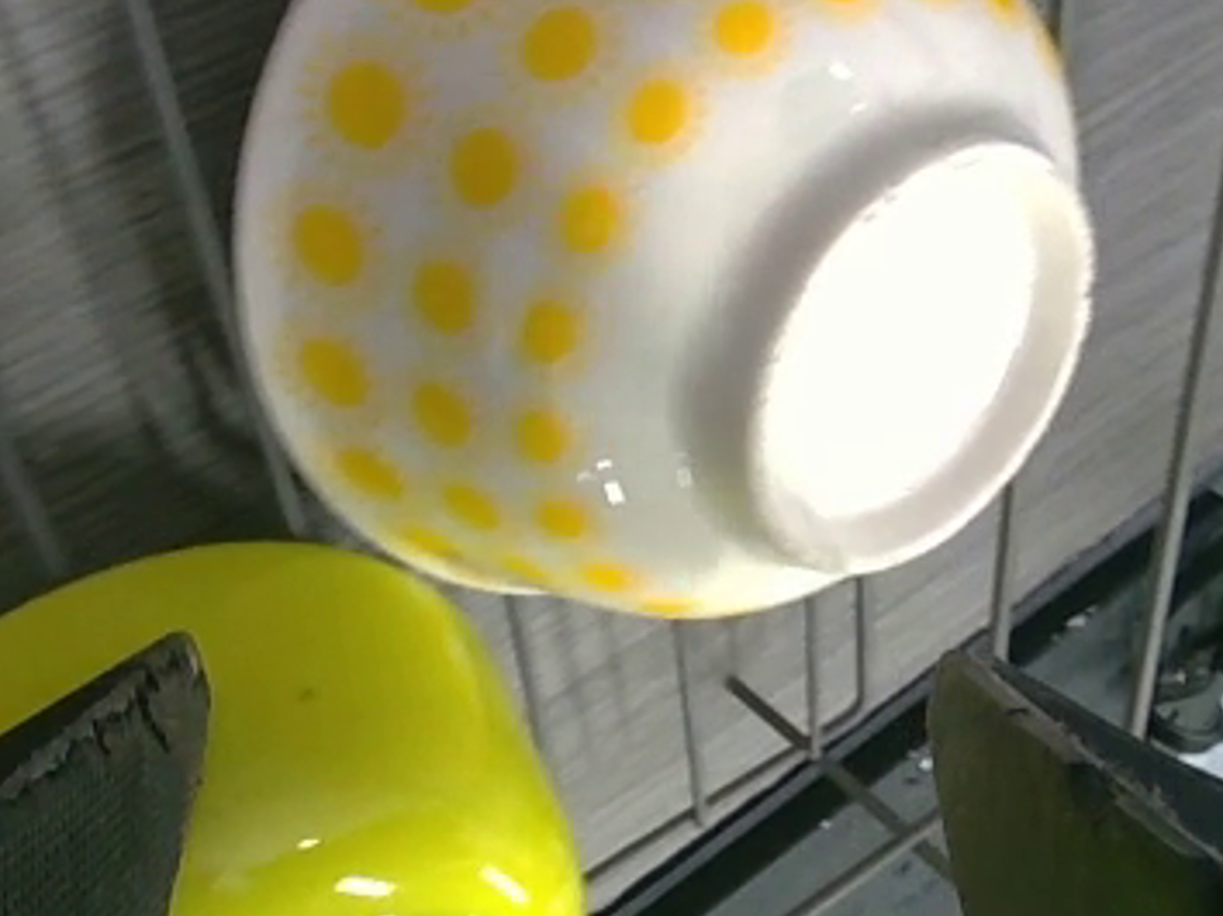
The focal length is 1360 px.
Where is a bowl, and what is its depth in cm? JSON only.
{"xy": [665, 243], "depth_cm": 13.7}
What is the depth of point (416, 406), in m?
0.154
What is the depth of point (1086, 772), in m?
0.103
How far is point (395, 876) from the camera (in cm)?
14.9
